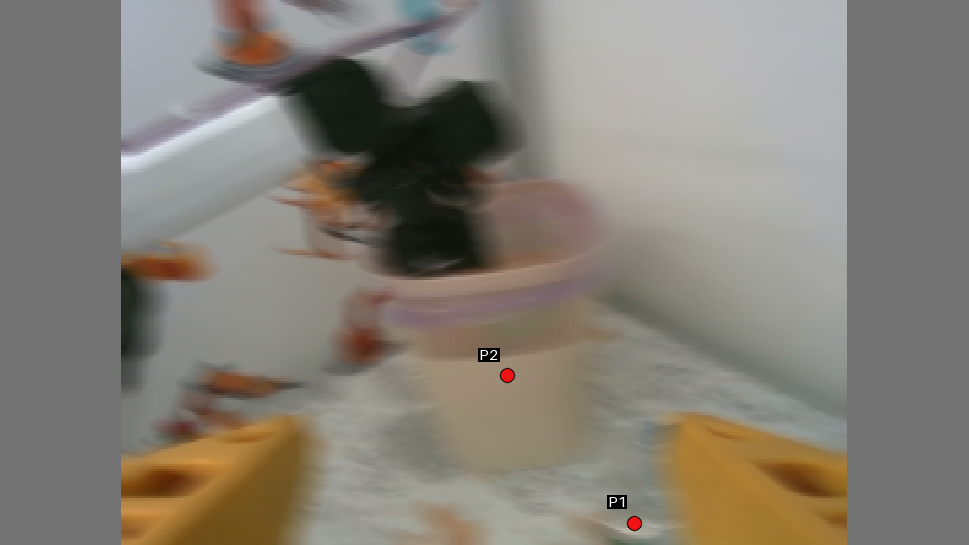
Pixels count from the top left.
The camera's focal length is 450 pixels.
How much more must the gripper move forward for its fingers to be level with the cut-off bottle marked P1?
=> around 21.5 cm
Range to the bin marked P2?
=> around 46.7 cm
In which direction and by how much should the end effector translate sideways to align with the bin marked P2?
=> 2.2 cm right
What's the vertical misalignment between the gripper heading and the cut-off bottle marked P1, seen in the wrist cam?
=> 34.7 cm down
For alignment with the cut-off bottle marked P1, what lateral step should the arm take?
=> 14.7 cm right
